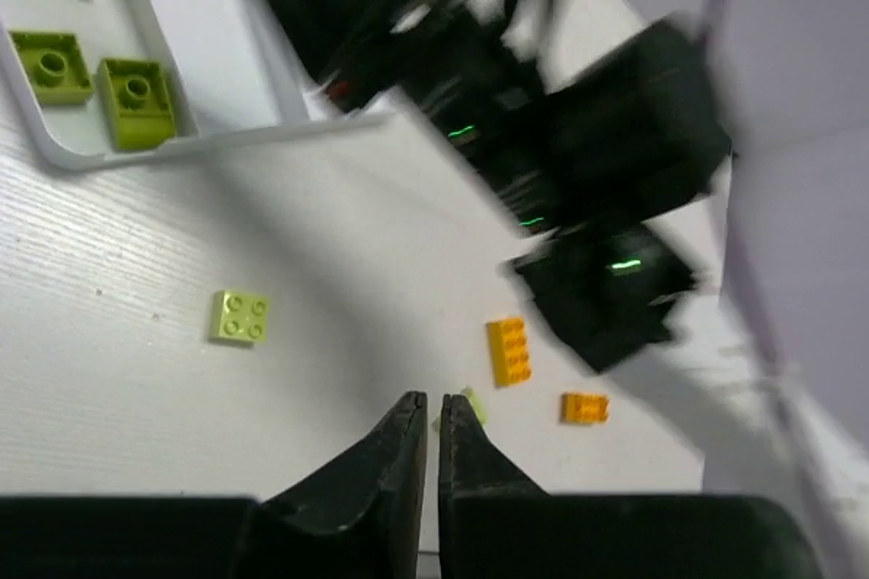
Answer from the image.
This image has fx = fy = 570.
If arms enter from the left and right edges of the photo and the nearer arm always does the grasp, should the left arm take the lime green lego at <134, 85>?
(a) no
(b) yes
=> b
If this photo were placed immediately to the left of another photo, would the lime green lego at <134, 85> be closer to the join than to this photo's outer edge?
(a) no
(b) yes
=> a
